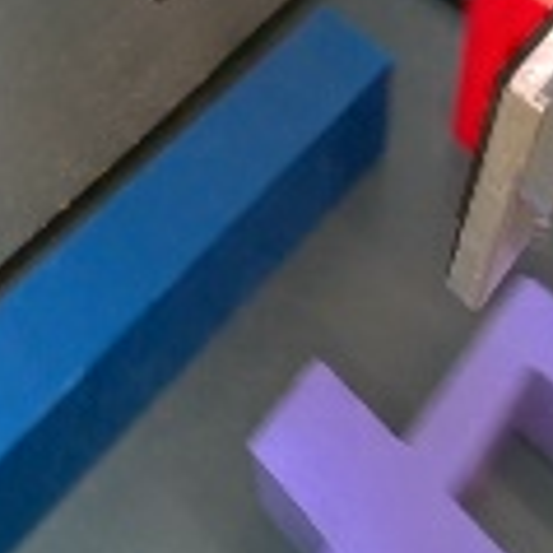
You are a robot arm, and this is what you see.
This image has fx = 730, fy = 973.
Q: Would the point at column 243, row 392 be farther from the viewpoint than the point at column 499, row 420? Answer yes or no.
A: Yes
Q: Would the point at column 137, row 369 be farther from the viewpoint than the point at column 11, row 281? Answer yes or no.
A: No
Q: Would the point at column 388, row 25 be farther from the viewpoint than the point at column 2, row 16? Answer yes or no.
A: Yes
